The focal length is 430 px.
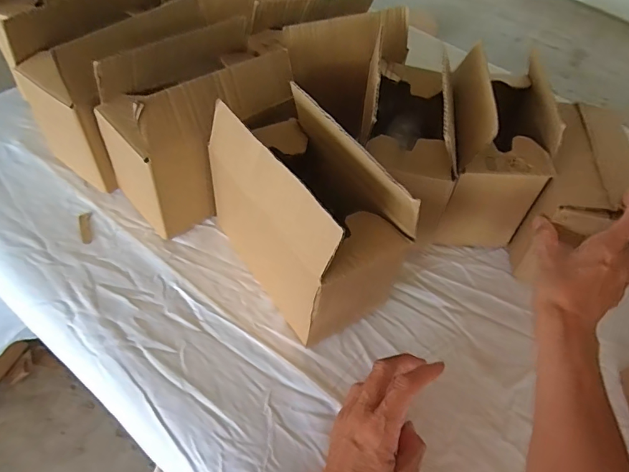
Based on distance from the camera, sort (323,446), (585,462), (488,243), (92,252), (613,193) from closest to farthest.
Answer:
(585,462), (323,446), (613,193), (92,252), (488,243)

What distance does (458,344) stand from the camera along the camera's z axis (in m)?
0.429

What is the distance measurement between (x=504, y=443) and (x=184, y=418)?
0.278m

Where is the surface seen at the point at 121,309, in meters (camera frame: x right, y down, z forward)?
(-0.187, 0.071, 0.414)

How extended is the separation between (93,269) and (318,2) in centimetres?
40.0

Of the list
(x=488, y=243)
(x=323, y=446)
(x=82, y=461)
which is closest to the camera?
(x=323, y=446)

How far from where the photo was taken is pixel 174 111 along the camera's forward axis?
371mm

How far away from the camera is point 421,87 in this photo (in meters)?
0.501

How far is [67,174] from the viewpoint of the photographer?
506 millimetres

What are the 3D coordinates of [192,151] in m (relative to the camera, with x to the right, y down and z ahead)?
(-0.116, -0.080, 0.406)

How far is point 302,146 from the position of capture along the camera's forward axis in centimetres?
40.6

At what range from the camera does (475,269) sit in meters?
0.491

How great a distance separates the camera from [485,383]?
1.325 feet

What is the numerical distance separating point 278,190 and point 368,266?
0.090 meters

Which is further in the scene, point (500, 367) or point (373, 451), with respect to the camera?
point (500, 367)

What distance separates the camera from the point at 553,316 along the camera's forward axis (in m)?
0.336

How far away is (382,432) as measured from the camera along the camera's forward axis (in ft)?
1.024

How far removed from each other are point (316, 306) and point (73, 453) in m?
0.857

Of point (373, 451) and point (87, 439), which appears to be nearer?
point (373, 451)

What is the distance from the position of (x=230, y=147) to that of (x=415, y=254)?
242 millimetres

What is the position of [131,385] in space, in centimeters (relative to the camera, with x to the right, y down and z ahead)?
(-16.4, 13.4, 38.2)

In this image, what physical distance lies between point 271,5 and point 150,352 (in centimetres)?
39.7
